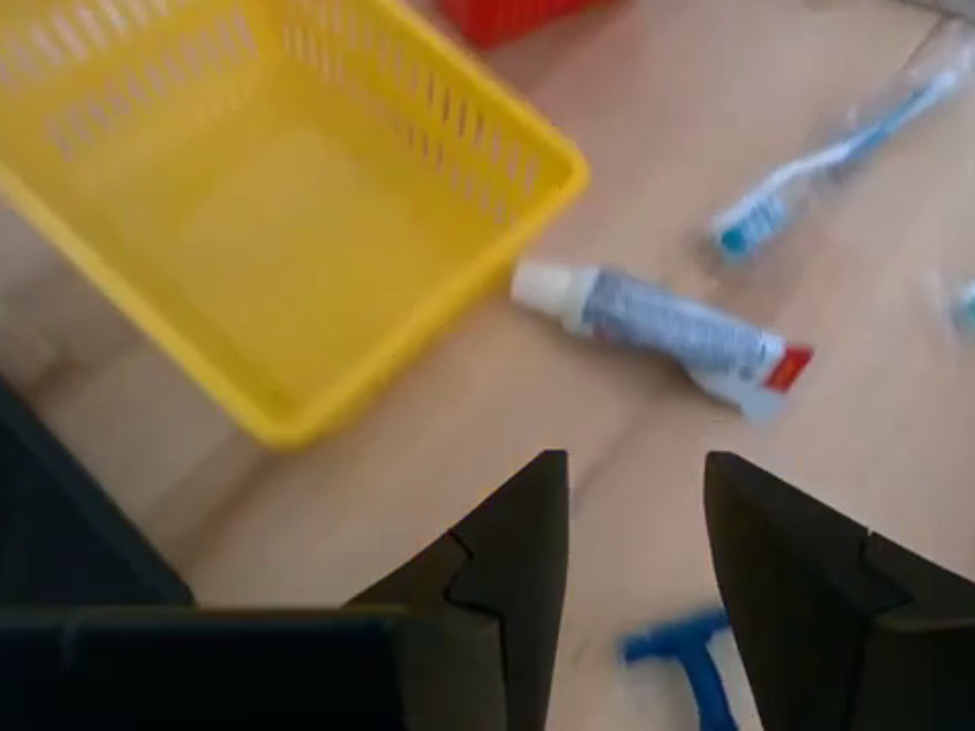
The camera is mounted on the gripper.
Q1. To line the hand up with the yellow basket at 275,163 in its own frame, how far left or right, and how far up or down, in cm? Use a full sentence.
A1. To line the gripper up with the yellow basket at 275,163 in its own frame, it should move 11.7 cm to the left and 4.6 cm up.

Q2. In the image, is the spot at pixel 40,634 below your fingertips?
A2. Yes.

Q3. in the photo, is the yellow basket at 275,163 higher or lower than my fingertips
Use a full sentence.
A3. The yellow basket at 275,163 is higher in the photo.

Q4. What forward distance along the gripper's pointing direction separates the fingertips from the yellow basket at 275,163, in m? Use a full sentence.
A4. In the gripper's forward direction, the gap from the tips to the yellow basket at 275,163 measures 0.143 m.

